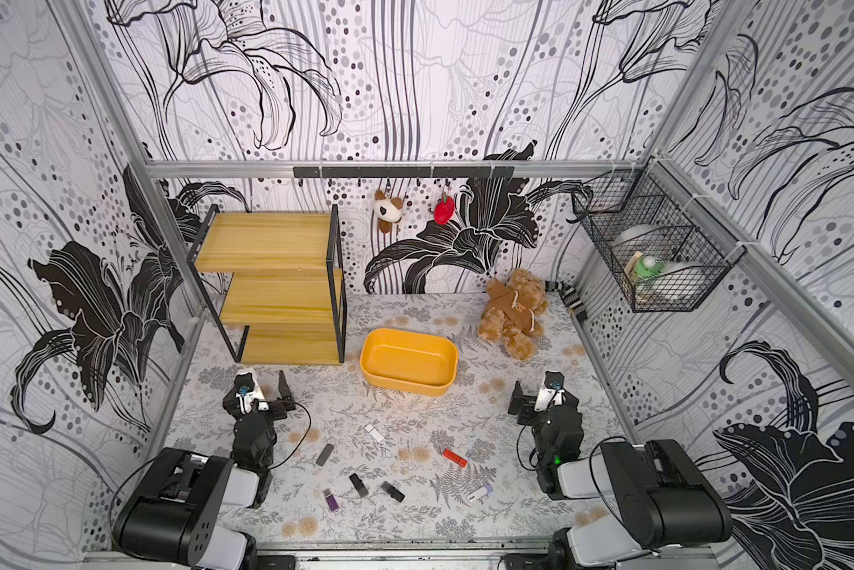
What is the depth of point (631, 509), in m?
0.475
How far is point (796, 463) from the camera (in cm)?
61.8
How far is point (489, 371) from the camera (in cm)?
105.5
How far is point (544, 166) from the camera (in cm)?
95.0
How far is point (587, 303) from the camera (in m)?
1.223
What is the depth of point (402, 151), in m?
0.930
